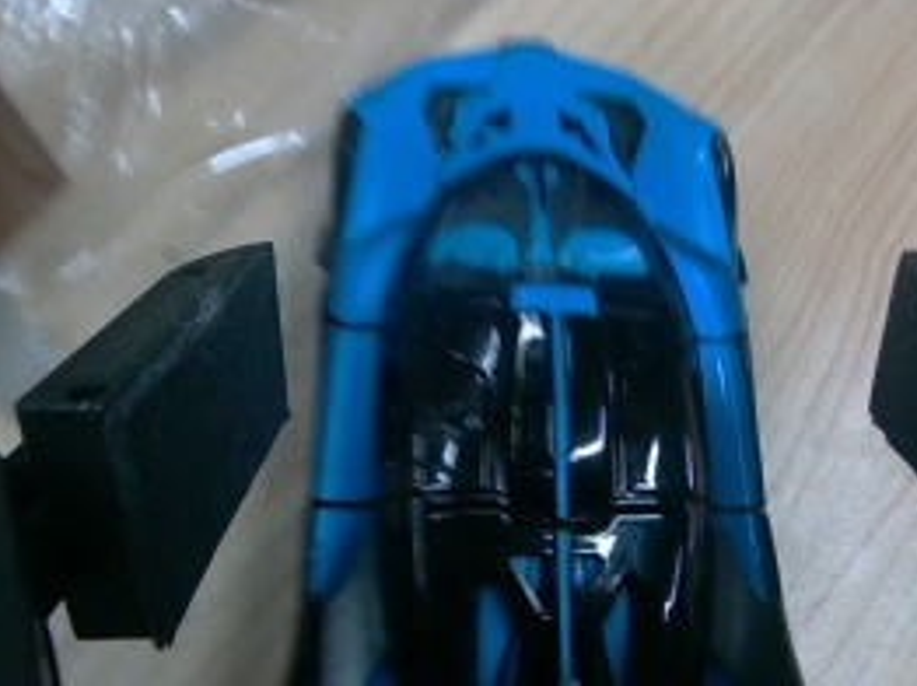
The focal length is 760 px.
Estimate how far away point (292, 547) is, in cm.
11.9
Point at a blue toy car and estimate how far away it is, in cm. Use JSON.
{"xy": [544, 544], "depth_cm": 8.0}
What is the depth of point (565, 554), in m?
0.080
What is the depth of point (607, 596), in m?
0.079
